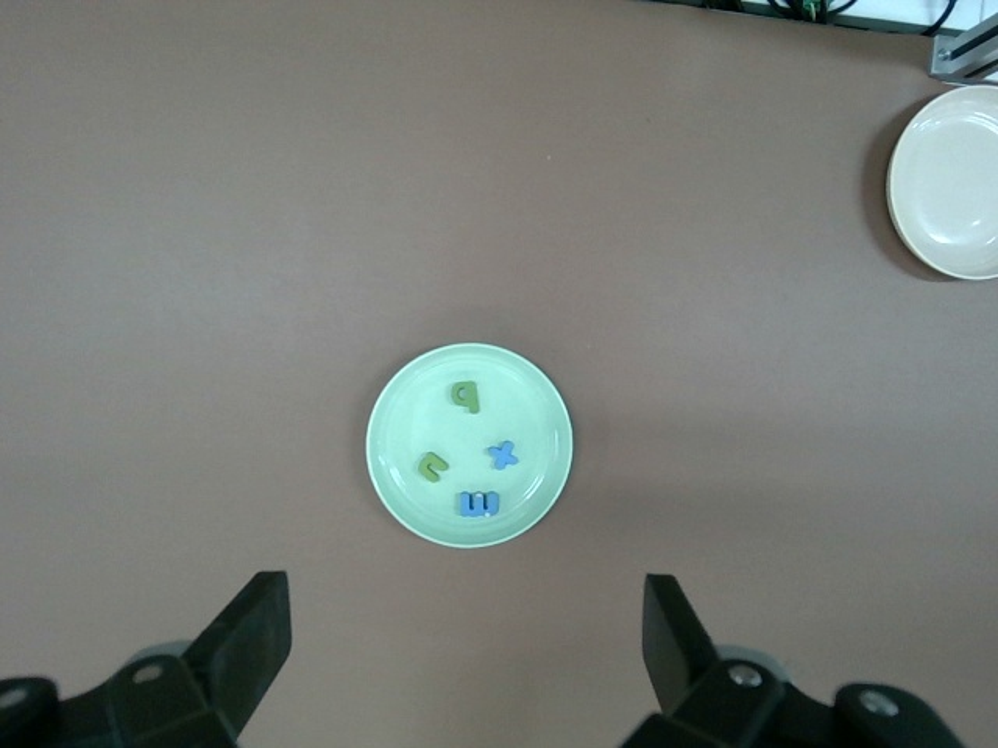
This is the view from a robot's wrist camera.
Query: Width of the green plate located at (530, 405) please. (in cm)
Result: 20.0 centimetres
